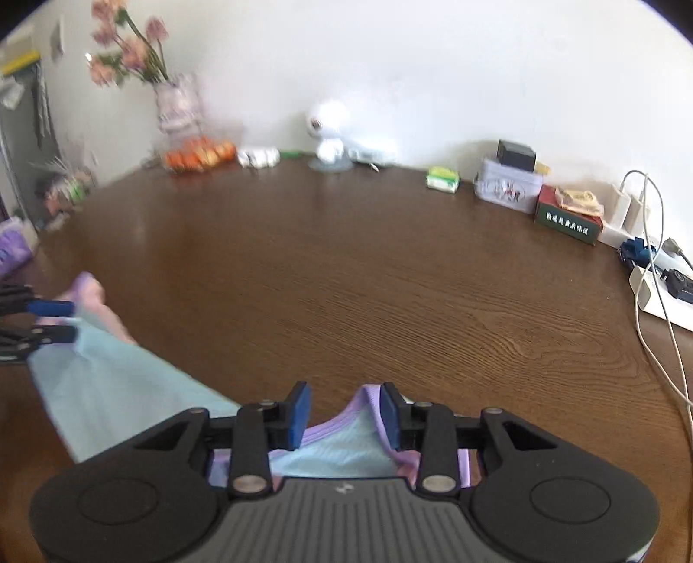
<question>Estimate how far from the lens pixel (85, 261) is. Roughly is fine.</question>
<answer>38 cm</answer>
<question>Estimate how far from the lens pixel (99, 386) is. Roughly is fine.</question>
<answer>21 cm</answer>
<question>Estimate how far from the lens pixel (549, 371) is. Roughly is fine.</question>
<answer>22 cm</answer>
<question>Estimate how far from the lens pixel (180, 199) is. Roughly is fine.</question>
<answer>50 cm</answer>
<question>Estimate how far from the lens pixel (215, 394) is. Roughly is fine.</question>
<answer>21 cm</answer>
<question>Estimate how far from the lens pixel (192, 358) is. Roughly is fine.</question>
<answer>25 cm</answer>
<question>distance from camera to pixel (397, 310)? Roughly is fine.</question>
<answer>28 cm</answer>
<question>What's the spatial distance between pixel (549, 371) and pixel (180, 199)? Roughly is fine.</question>
<answer>60 cm</answer>
